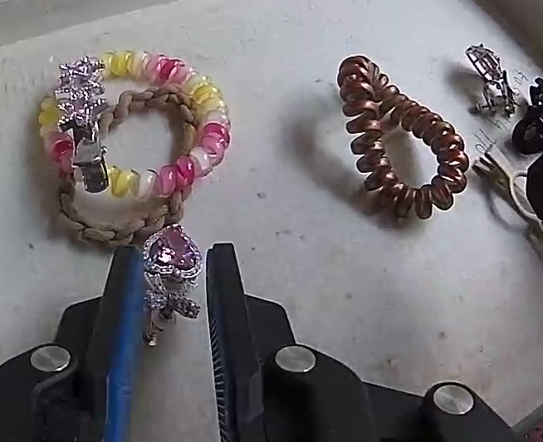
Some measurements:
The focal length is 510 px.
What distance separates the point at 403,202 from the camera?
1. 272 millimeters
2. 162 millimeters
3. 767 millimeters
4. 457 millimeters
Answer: 2. 162 millimeters
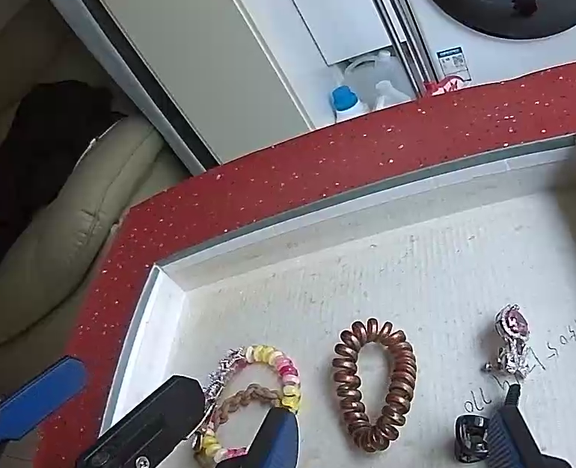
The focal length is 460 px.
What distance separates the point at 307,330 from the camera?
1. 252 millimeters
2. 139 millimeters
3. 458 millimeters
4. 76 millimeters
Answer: 1. 252 millimeters
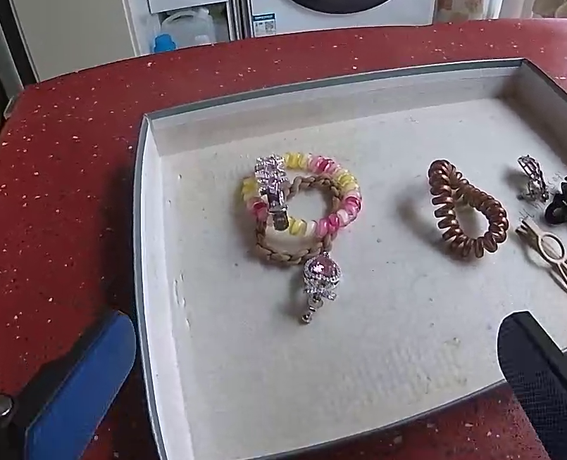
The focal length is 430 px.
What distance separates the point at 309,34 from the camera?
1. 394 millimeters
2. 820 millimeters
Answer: 1. 394 millimeters
